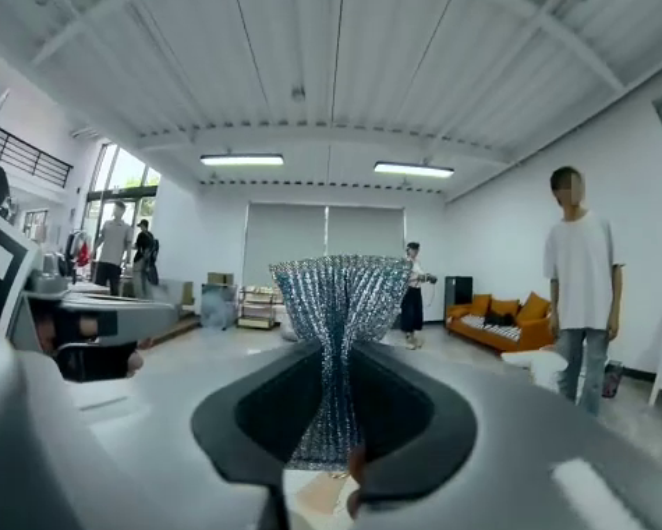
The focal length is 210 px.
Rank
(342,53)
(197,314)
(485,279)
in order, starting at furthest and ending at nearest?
(197,314) > (485,279) > (342,53)

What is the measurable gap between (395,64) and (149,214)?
5.918 metres

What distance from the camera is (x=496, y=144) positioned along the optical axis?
2158mm

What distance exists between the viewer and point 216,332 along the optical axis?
331.8 cm

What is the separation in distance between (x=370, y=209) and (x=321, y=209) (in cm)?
105.1

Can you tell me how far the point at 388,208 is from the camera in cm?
434.6

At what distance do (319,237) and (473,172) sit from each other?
3.226m

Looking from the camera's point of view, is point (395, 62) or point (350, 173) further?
point (350, 173)

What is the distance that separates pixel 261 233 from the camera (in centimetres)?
426.2

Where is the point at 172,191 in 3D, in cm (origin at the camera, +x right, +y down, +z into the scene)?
(-366.1, -157.6, 399.8)

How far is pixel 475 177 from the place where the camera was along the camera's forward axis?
308.6cm

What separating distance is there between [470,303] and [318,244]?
10.420 ft

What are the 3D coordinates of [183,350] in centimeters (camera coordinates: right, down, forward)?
(-194.5, 117.5, 242.7)

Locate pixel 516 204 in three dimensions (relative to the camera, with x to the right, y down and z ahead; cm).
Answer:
(276.1, -83.1, 241.2)

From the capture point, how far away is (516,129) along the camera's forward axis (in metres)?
1.758

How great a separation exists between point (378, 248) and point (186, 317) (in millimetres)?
4036

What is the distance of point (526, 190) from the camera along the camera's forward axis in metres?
2.199

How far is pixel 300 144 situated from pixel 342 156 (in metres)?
0.704

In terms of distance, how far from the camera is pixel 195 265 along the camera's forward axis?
13.195 ft

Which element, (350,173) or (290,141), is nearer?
(290,141)

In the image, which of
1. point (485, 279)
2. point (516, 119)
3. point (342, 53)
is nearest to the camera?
point (342, 53)

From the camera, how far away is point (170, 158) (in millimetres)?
2803

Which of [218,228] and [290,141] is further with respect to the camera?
[218,228]
